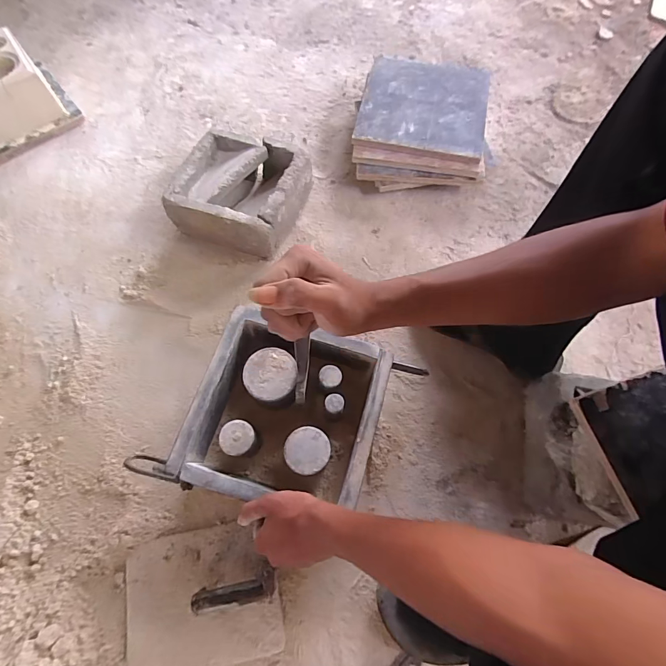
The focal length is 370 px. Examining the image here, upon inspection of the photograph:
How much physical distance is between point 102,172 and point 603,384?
96.9 centimetres

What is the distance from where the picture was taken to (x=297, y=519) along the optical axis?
409mm

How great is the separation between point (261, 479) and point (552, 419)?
43.1 centimetres

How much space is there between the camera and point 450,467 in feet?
1.94

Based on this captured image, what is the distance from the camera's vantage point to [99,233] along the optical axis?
71.3cm

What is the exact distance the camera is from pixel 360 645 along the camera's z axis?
49.5 centimetres

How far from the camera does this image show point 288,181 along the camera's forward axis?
664 mm

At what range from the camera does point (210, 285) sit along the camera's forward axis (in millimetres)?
688

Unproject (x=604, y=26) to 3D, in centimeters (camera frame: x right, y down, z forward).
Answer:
(74.1, -83.7, 101.8)

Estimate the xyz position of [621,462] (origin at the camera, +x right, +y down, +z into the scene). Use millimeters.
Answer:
(337, 151, 435)

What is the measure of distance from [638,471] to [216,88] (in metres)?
1.03

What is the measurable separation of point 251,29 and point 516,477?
1.17 m

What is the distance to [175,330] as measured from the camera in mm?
651

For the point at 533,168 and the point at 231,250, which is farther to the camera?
the point at 533,168

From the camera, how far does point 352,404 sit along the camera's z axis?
0.57 meters

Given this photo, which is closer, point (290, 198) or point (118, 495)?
point (118, 495)

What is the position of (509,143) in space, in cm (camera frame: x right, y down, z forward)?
(39.5, -42.4, 83.3)

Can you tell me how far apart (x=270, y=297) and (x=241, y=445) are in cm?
27.2

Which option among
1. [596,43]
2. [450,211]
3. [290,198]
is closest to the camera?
[290,198]

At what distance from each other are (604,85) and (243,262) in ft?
3.29

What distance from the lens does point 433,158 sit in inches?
28.42

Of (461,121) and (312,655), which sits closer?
(312,655)

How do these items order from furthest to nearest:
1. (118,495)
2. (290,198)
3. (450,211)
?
(450,211) → (290,198) → (118,495)
